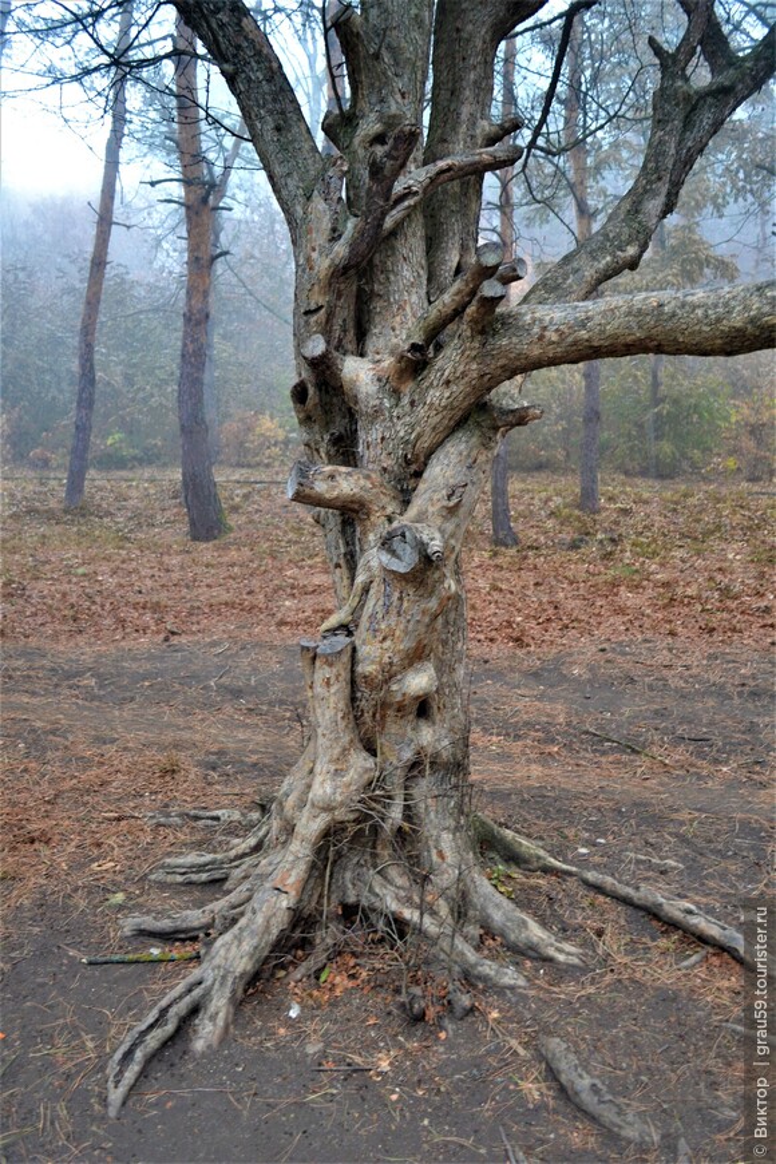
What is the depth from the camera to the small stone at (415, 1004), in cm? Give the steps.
Opposite edges: (414, 987), (414, 1022)
Actual span parallel to the image plane: about 13.7 cm
Apparent span = 1022 - 987 = 35 px
Focal length: about 860 px
Distance from the camera = focal length * actual span / apparent span = 860 * 13.7 / 35 = 336.6 cm
